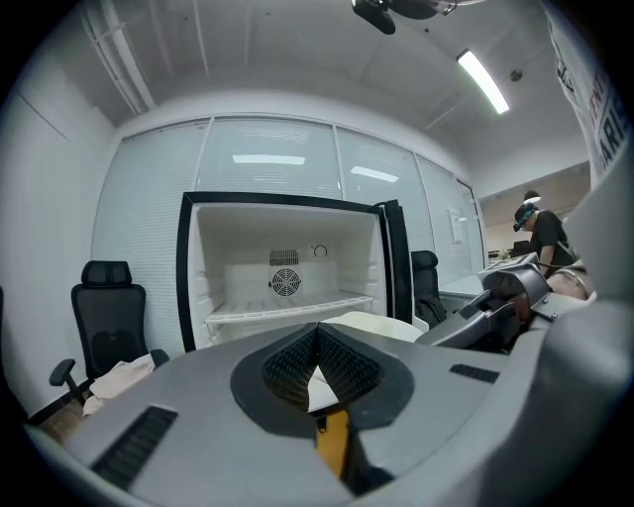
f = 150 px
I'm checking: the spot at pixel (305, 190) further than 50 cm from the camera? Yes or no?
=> Yes
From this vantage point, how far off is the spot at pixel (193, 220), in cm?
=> ~19.0 cm
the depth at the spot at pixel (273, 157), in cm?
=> ~96.6 cm
